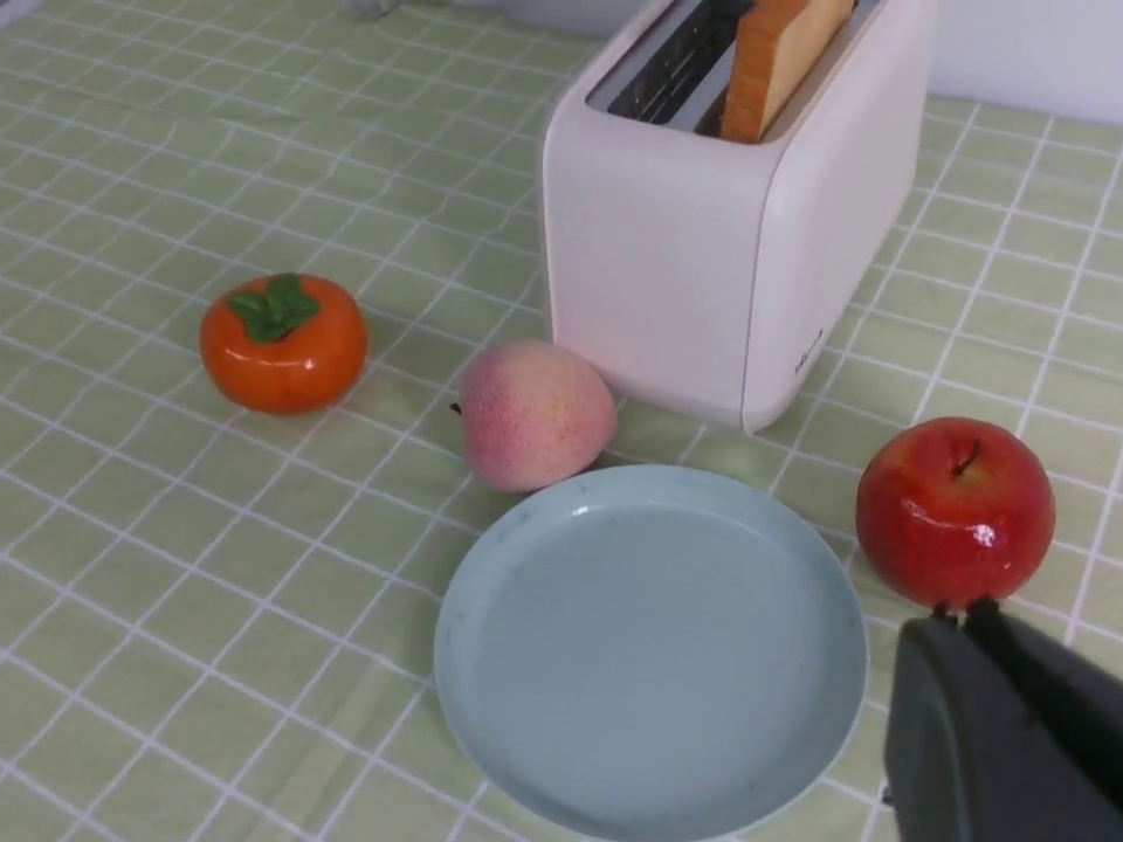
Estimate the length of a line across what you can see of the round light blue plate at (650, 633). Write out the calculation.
Real size ~ 18.6 cm
Edge pixels: (435, 653), (867, 653)
Size in pixels = 867 - 435 = 432 px
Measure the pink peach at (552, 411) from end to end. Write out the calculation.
Real size ~ 7.5 cm
Edge pixels: (462, 423), (614, 404)
Size in pixels = sqrt((614 - 462)**2 + (423 - 404)**2) = 153 px
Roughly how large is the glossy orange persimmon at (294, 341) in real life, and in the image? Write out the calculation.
Real size ~ 8.9 cm
Edge pixels: (203, 361), (366, 327)
Size in pixels = sqrt((366 - 203)**2 + (361 - 327)**2) = 167 px
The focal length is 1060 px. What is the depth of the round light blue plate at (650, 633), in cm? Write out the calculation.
Distance from the camera = focal length * real size / size in pixels = 1060 * 18.6 / 432 = 45.6 cm
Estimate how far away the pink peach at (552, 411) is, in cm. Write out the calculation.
Distance from the camera = focal length * real size / size in pixels = 1060 * 7.5 / 153 = 52.0 cm
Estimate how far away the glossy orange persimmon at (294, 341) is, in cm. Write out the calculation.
Distance from the camera = focal length * real size / size in pixels = 1060 * 8.9 / 167 = 56.5 cm
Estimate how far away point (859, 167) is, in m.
0.494
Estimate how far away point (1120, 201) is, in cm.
64.7
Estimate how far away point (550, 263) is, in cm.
51.0
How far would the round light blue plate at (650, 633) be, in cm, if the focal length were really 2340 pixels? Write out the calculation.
Distance from the camera = focal length * real size / size in pixels = 2340 * 18.6 / 432 = 100.8 cm
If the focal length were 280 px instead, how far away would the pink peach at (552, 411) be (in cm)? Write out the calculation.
Distance from the camera = focal length * real size / size in pixels = 280 * 7.5 / 153 = 13.7 cm
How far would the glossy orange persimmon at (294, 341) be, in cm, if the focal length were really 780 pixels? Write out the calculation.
Distance from the camera = focal length * real size / size in pixels = 780 * 8.9 / 167 = 41.6 cm
